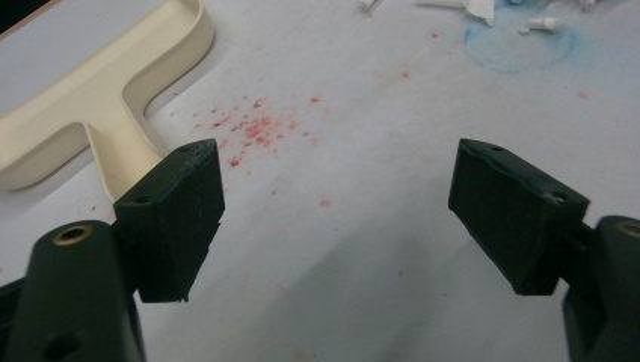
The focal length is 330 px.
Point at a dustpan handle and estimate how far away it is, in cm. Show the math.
Position in the image: (113, 128)
Edge pixels: (15, 189), (204, 55)
Apparent size = sqrt((204 - 15)^2 + (189 - 55)^2) = 232 px
Actual size: about 13.6 cm
Depth = focal length * actual size / apparent size = 330 * 13.6 / 232 = 19.3 cm
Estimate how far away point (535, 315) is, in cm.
9.8
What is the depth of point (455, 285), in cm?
10.8
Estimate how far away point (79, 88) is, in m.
0.235
